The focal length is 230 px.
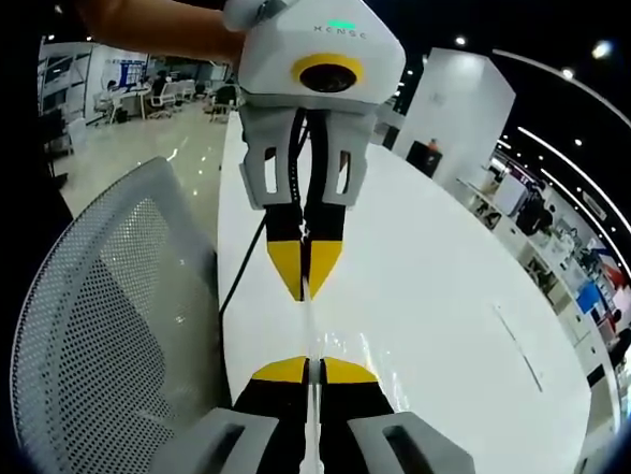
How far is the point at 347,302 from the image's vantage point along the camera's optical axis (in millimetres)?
318

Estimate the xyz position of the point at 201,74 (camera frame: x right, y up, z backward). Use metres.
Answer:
(-2.736, 3.995, -3.959)

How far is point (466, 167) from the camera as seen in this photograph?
2121mm

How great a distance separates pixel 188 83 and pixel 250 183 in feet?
20.19

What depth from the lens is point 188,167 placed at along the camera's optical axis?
7.508 ft

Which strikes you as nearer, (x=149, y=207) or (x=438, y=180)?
(x=149, y=207)

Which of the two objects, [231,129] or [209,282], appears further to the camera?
[231,129]

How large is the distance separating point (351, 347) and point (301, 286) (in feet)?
0.50

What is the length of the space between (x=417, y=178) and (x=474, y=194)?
5.609ft

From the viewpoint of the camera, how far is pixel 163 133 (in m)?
3.02

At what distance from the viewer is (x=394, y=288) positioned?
371mm

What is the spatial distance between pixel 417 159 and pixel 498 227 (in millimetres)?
1153

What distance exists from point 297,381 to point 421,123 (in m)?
2.88

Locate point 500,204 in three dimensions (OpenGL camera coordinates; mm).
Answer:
(1801, 341, -1657)

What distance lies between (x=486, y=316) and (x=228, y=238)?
21.89 inches

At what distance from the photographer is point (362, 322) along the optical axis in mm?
295

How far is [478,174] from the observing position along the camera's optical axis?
6.320ft

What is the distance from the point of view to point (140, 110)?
3.56 m

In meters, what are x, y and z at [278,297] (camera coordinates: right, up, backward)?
(-0.049, -0.080, -0.291)

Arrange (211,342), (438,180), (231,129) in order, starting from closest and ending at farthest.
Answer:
(211,342), (231,129), (438,180)

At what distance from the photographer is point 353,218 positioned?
0.52 m

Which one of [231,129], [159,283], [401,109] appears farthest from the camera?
[401,109]

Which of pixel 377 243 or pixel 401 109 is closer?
pixel 377 243
